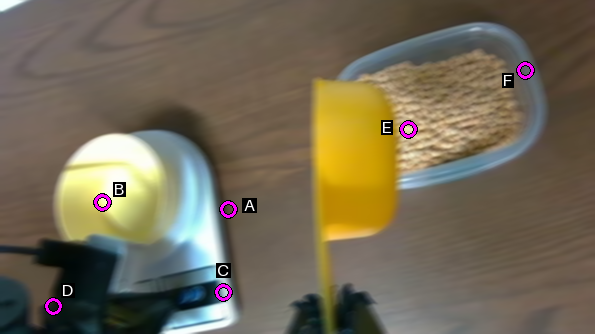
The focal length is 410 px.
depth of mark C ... 16.0 inches.
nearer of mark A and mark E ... Mark E.
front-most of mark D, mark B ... Mark D.
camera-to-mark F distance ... 12.1 inches.
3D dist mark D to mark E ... 12.6 inches.
